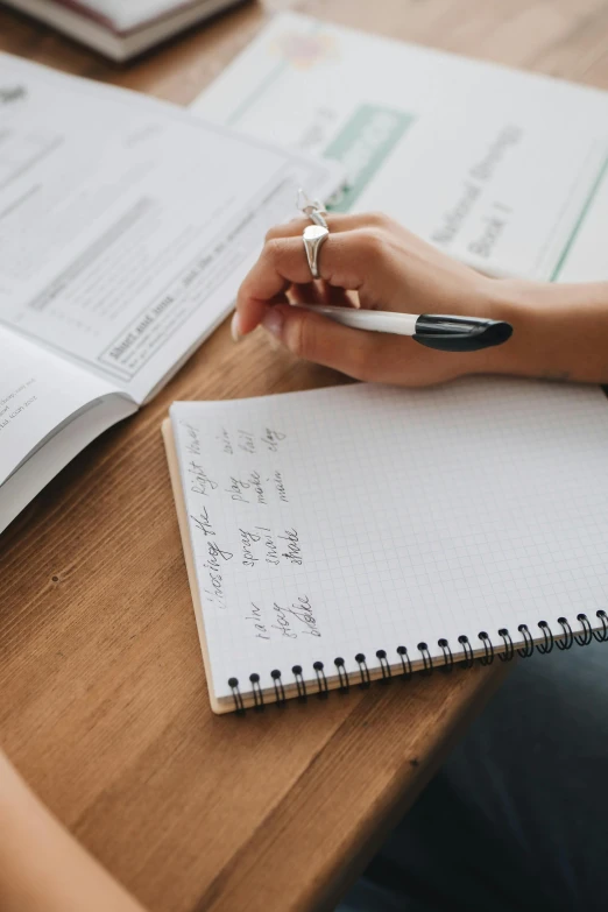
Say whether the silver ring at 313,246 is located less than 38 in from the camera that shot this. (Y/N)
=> Y.
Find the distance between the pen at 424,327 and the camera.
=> From the viewpoint of this photo, the pen at 424,327 is 45.4 cm away.
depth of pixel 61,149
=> The range from the camera to pixel 61,149 is 59.9 cm.
